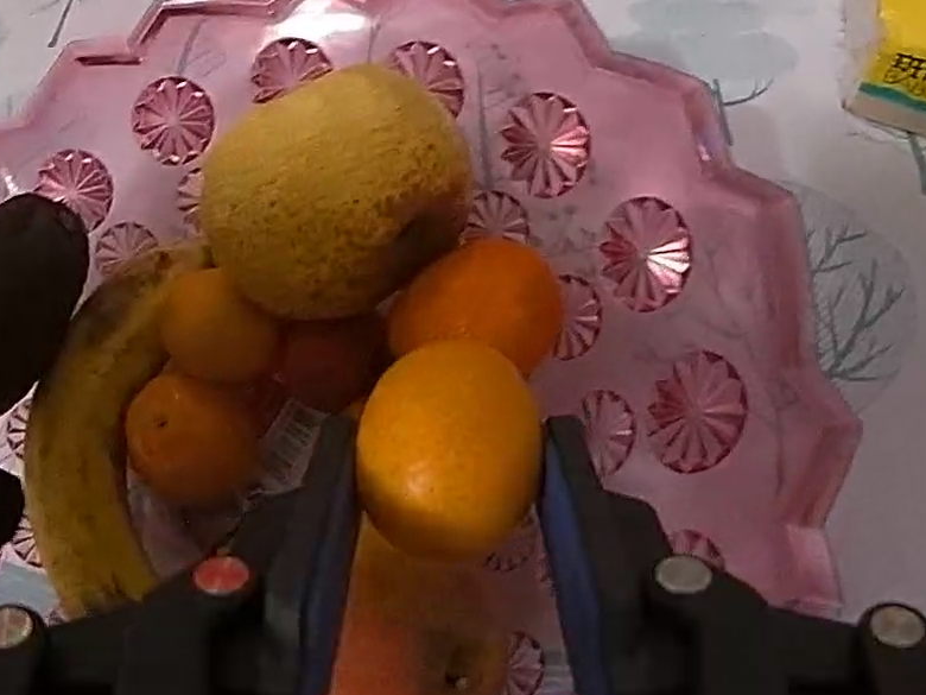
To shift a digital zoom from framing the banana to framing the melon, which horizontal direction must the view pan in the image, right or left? Right
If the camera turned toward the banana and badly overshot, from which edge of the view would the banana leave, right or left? Right
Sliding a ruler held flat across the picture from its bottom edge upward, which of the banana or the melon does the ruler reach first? The banana
